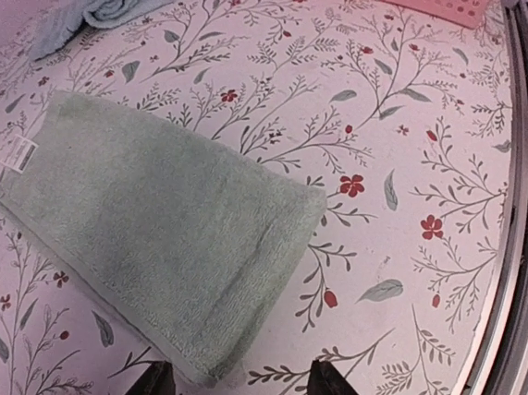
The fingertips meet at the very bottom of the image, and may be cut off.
lateral gap from the gripper to the pale sage-green terry hand towel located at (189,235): left 3.4 centimeters
end effector line-up move for the white label: left 21.8 centimeters, then up 3.9 centimeters
